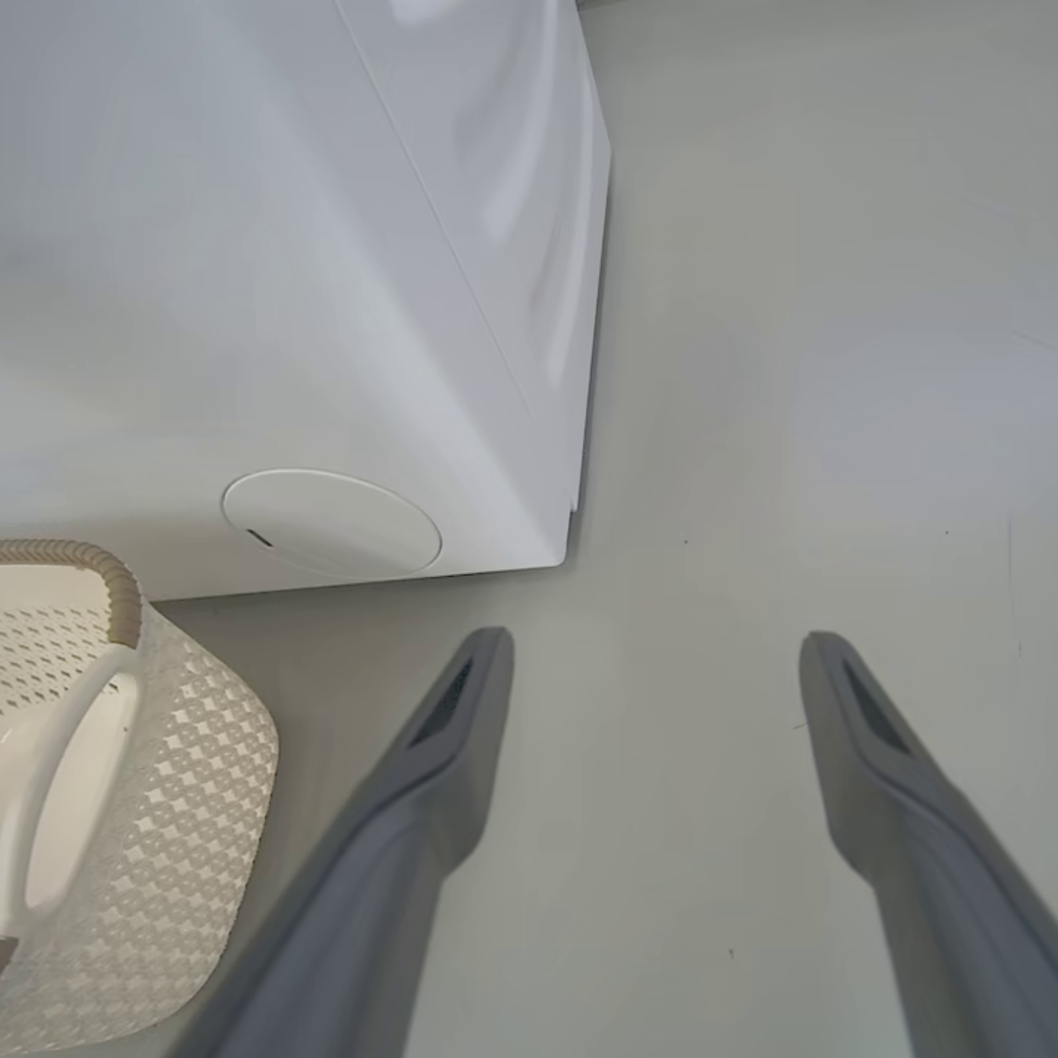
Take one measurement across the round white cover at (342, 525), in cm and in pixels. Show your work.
Physical size ≈ 10.7 cm
Opposite edges: (223, 496), (440, 550)
Size in pixels = sqrt((440 - 223)^2 + (550 - 496)^2) = 224 px
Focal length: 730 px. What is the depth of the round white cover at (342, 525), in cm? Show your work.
Depth = focal length * physical size / size in pixels = 730 * 10.7 / 224 = 34.9 cm
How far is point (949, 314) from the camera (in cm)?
46.6
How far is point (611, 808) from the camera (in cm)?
34.3
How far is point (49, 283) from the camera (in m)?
0.238
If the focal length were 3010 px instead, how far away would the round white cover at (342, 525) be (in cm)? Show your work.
Depth = focal length * physical size / size in pixels = 3010 * 10.7 / 224 = 143.8 cm
